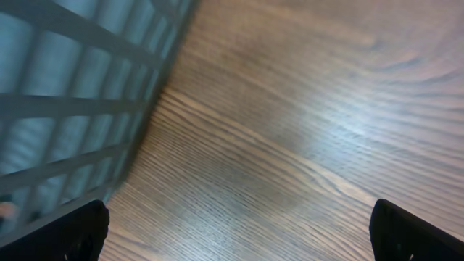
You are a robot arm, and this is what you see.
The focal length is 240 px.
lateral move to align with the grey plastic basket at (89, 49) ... 0.068 m to the left
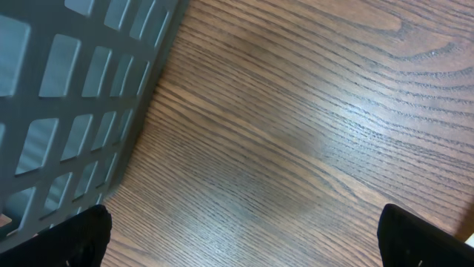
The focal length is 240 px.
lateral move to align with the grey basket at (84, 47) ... 0.078 m to the left
